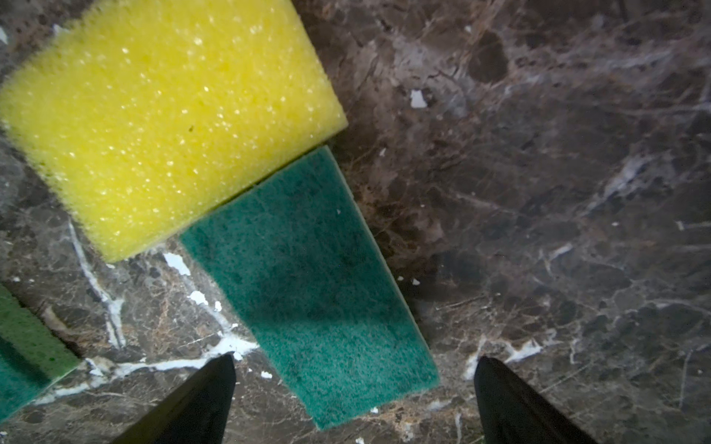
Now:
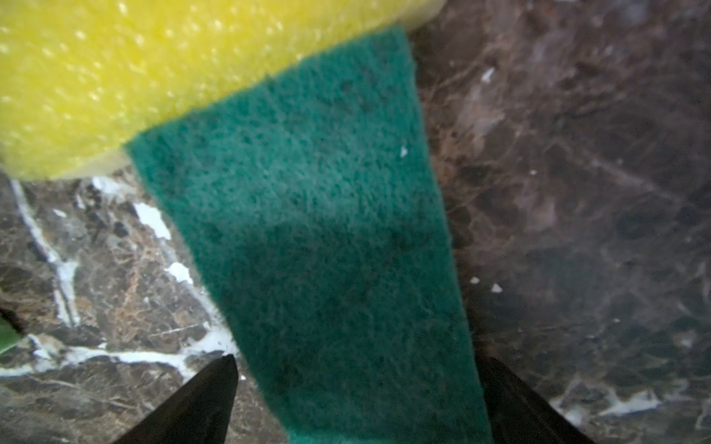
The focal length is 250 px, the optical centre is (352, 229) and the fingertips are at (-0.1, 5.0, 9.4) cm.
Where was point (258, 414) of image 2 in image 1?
[264, 397]
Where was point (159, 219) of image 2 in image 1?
[182, 262]
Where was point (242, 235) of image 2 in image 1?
[254, 276]
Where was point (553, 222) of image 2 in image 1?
[442, 234]
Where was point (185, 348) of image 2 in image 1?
[205, 353]
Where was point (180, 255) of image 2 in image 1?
[198, 285]
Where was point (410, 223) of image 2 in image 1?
[352, 250]
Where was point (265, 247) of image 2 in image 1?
[269, 280]
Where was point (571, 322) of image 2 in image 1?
[469, 299]
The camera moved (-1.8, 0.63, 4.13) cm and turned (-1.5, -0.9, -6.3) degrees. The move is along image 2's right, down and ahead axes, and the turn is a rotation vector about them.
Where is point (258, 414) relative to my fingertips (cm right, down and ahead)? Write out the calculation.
Same point in image 1: (264, 397)
Lens distortion: small
Without the rotation = (264, 397) rotated by (1.5, 0.9, 6.3) degrees = (253, 377)
Disparity in y = 377 - 414 = -37 px
Pixels from centre = 377 - 229 = 148 px
Depth = (focal length · move down - pixels from centre · move ahead) / disparity = (250 · 0.63 - 148 · 4.13) / (-37) = (157.5 - 611.24) / (-37) = -453.74 / (-37) = 12.3 cm
Right of the camera ≈ -4.6 cm
Down from the camera ≈ 8.6 cm
From the fingertips = (right, down, depth) - fingertips = (-4.6, 8.6, 12.3) - (-0.1, 5.0, 9.4) = (-4.5, 3.6, 2.9) cm
Would closing now pinch that exact spot? no
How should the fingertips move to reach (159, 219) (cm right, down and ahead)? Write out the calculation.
Same point in image 1: (182, 262)
Lens distortion: small
Without the rotation = (182, 262) rotated by (1.5, 0.9, 6.3) degrees = (186, 237)
Disparity in x = 186 - 159 = 27 px
Pixels from centre = 186 - 352 = -166 px
Depth = (focal length · move right - pixels from centre · move ahead) / disparity = (250 · (-1.8) - (-166) · 4.13) / 27 = (-450 - (-685.58)) / 27 = 235.58 / 27 = 8.7 cm
Right of the camera = (x - centre x) · depth / focal length = (159 - 352) · 8.7 / 250 = -6.7 cm
Down from the camera = (y - centre y) · depth / focal length = (219 - 229) · 8.7 / 250 = -0.3 cm
From the fingertips = (right, down, depth) - fingertips = (-6.7, -0.3, 8.7) - (-0.1, 5.0, 9.4) = (-6.6, -5.3, -0.7) cm
Would closing now pinch that exact spot? no
